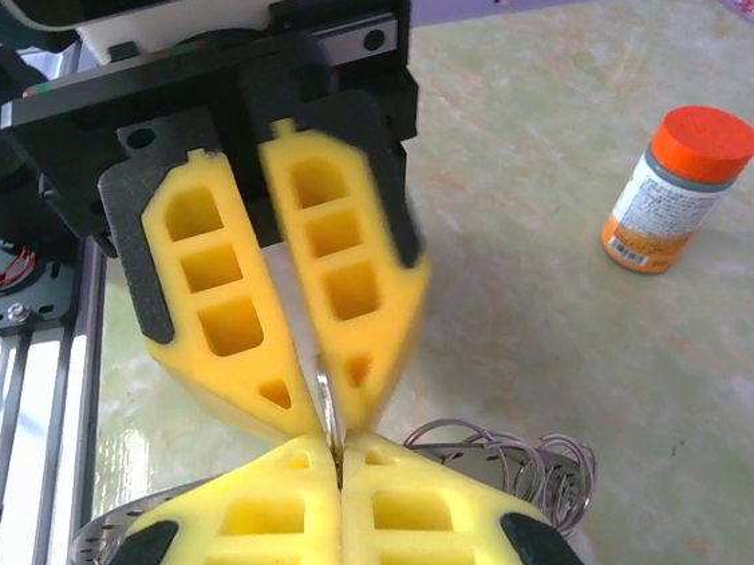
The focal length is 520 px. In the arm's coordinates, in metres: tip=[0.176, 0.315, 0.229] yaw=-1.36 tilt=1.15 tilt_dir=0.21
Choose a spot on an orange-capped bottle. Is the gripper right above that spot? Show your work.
Orange-capped bottle: at (702, 146)
Where the gripper would land: below the picture
Error right in the picture ≈ 0.213 m
Error up in the picture ≈ 0.206 m
Picture right, in the arm's axes = (cos(yaw), sin(yaw)) = (cos(-1.36), sin(-1.36)) = (0.209, -0.978)
Picture up, in the arm's axes = (-sin(yaw), cos(yaw)) = (0.978, 0.209)
Move = error right × picture right + error up × picture up = 0.213 × (0.209, -0.978) + 0.206 × (0.978, 0.209) = (0.246, -0.165) m
New position = tip + move = (0.176, 0.315) + (0.246, -0.165) = (0.422, 0.150) m
Length of the move = √(0.246² + (-0.165)²) = 0.296 m
Lined up (within 0.02 m)? 0.296 ≥ 0.02, so no
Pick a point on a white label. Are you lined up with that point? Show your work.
White label: at (656, 208)
Where the gripper would land: below the picture
Error right in the picture ≈ 0.206 m
Error up in the picture ≈ 0.203 m
Picture right, in the arm's axes = (cos(yaw), sin(yaw)) = (cos(-1.36), sin(-1.36)) = (0.209, -0.978)
Picture up, in the arm's axes = (-sin(yaw), cos(yaw)) = (0.978, 0.209)
Move = error right × picture right + error up × picture up = 0.206 × (0.209, -0.978) + 0.203 × (0.978, 0.209) = (0.242, -0.159) m
New position = tip + move = (0.176, 0.315) + (0.242, -0.159) = (0.418, 0.156) m
Length of the move = √(0.242² + (-0.159)²) = 0.290 m
Lined up (within 0.02 m)? 0.290 ≥ 0.02, so no
